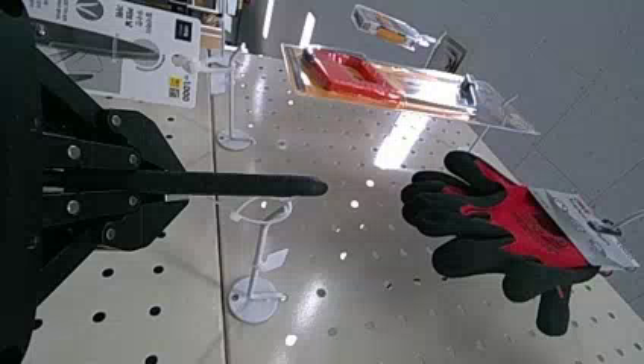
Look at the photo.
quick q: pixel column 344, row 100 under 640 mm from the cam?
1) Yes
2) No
1) Yes

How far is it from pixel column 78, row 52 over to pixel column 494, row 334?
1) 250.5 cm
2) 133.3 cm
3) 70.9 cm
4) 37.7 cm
4) 37.7 cm

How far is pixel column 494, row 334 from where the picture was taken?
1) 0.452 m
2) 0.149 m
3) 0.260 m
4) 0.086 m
3) 0.260 m

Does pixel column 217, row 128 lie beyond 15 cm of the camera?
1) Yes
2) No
1) Yes

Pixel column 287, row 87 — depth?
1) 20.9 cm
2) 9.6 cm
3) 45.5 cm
3) 45.5 cm

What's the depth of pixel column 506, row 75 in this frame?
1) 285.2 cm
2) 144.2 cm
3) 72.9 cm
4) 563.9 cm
2) 144.2 cm

